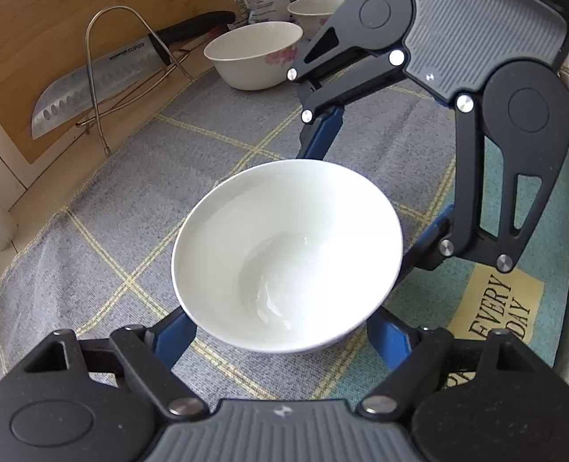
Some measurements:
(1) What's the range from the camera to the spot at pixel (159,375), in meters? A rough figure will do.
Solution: Roughly 0.07 m from the viewpoint.
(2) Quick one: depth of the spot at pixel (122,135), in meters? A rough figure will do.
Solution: I'd say 0.35 m.
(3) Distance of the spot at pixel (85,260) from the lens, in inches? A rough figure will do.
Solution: About 10 in from the camera.
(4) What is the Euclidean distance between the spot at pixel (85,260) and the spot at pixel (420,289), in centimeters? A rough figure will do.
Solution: The distance is about 26 cm.
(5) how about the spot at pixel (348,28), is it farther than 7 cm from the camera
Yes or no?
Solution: yes
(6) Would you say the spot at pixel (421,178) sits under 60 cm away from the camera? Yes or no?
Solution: yes
